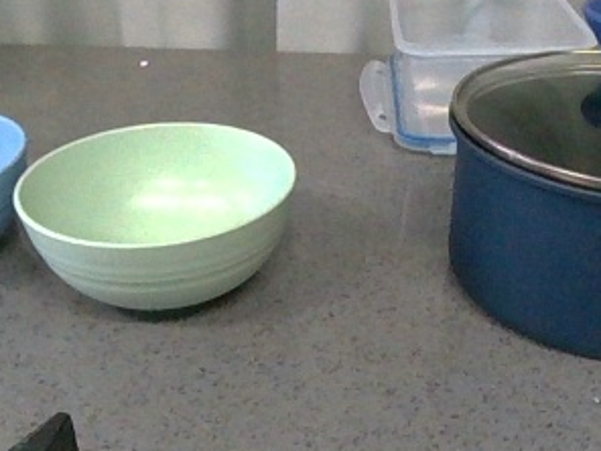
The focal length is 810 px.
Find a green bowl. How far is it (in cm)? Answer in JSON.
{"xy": [153, 216], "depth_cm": 43.8}
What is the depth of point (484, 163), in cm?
35.0
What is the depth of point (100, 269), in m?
0.340
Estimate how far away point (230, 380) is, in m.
0.342
